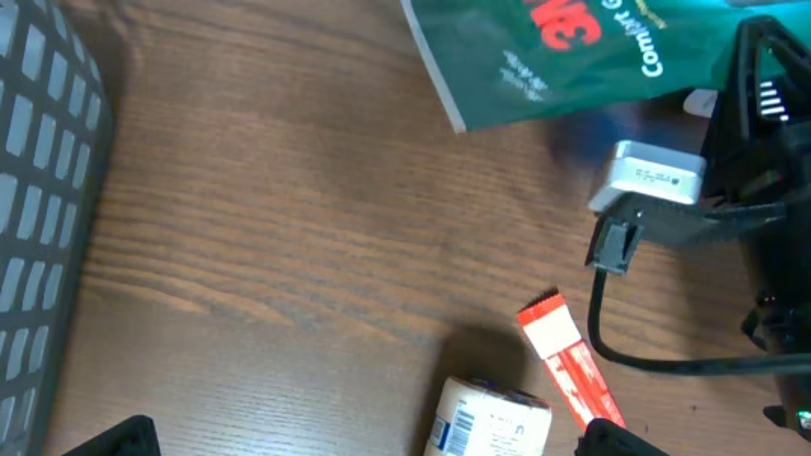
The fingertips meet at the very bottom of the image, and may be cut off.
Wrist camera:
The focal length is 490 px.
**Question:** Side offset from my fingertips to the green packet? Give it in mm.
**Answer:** right by 90 millimetres

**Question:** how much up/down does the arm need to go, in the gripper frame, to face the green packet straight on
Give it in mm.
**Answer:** up by 59 millimetres

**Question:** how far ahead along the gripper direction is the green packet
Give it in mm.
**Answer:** about 218 millimetres

